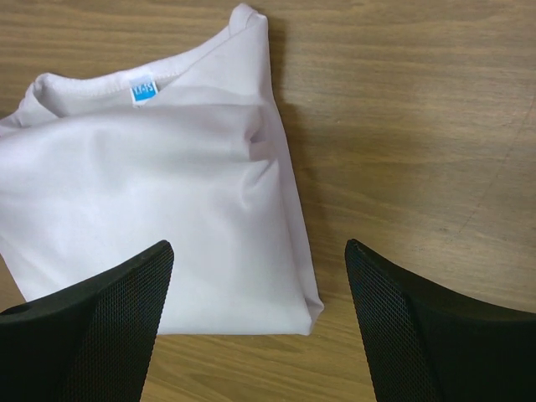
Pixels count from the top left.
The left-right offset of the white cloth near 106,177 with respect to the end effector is 4 in left.
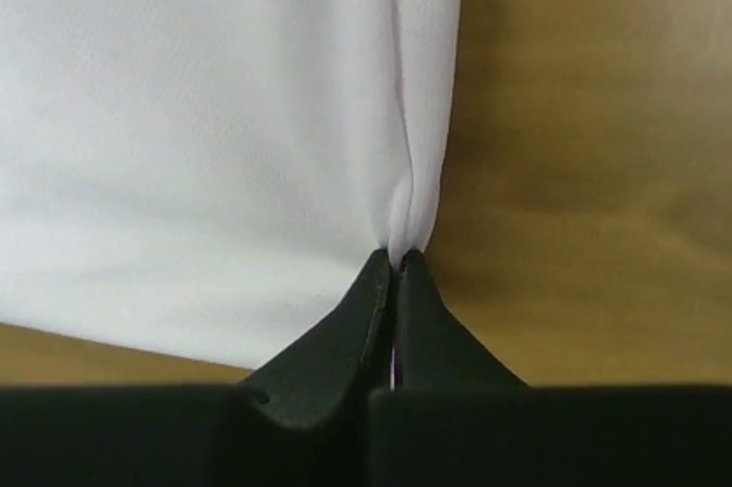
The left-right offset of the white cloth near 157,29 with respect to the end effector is 2 in left.
